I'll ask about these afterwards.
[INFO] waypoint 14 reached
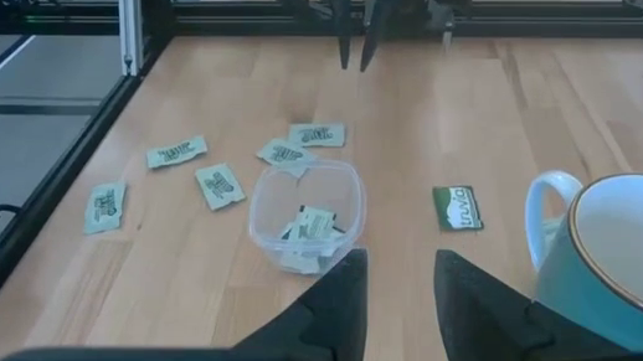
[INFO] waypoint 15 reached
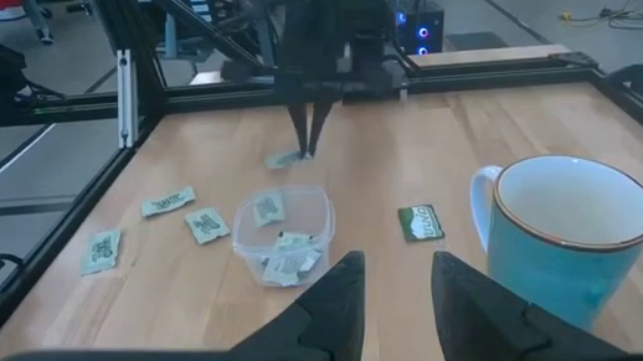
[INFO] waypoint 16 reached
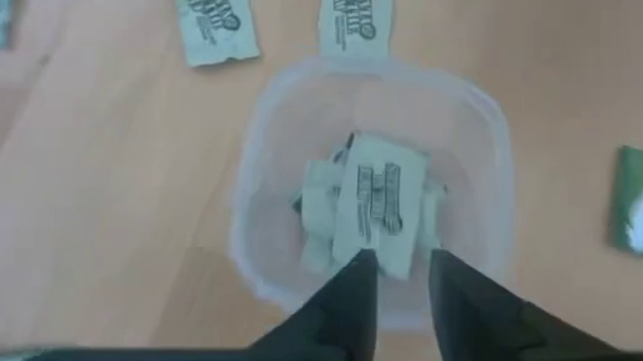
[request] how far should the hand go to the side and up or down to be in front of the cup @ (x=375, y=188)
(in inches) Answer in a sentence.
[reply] That's 0.2 inches to the left and 0.2 inches up.
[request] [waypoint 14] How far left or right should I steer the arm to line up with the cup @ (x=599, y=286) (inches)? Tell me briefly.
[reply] Looks like 4.2 inches to the right.
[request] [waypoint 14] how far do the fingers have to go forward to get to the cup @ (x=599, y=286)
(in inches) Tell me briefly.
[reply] Roughly 3.0 inches ahead of the tips.
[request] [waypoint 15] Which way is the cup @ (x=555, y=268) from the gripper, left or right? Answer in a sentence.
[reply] That's right.
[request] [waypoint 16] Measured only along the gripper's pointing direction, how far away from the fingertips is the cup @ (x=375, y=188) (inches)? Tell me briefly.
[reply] 2.6 inches more.
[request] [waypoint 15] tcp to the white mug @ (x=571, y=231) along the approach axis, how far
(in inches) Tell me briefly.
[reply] 4.4 inches ahead.
